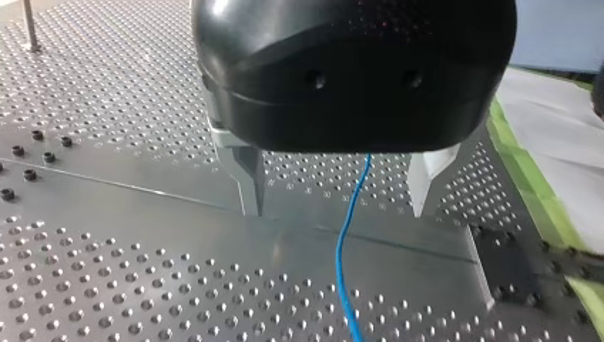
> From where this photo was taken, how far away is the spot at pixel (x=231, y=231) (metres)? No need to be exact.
0.38 metres.
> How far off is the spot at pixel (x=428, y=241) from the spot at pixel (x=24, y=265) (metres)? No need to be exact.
0.34 metres.
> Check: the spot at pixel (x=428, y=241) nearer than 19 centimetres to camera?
No.
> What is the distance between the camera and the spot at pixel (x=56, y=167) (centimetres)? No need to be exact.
40 centimetres.
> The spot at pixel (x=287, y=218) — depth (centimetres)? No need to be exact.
41 centimetres.
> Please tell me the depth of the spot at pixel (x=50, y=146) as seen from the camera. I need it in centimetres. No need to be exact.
43 centimetres.
